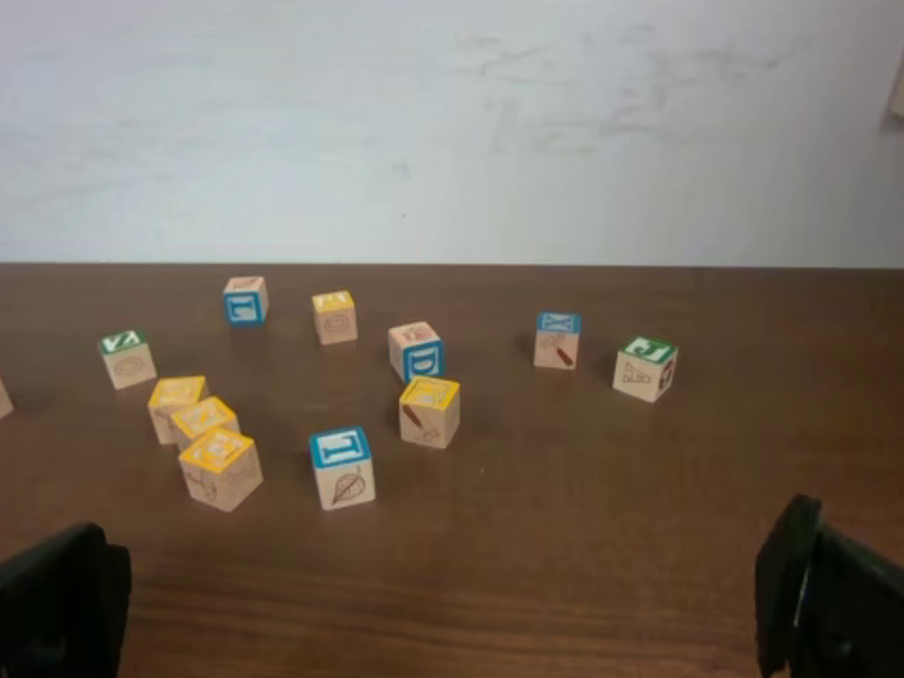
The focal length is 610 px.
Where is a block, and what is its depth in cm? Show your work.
Position in the image: (343, 464)
Endpoints: (336, 429), (350, 505)
Size in the image = √((350 - 336)² + (505 - 429)²) = 77 px
True size ≈ 4.2 cm
Distance = focal length · true size / size in the image = 610 · 4.2 / 77 = 33.3 cm
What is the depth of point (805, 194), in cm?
57.5
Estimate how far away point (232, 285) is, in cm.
53.1
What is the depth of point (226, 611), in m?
0.282
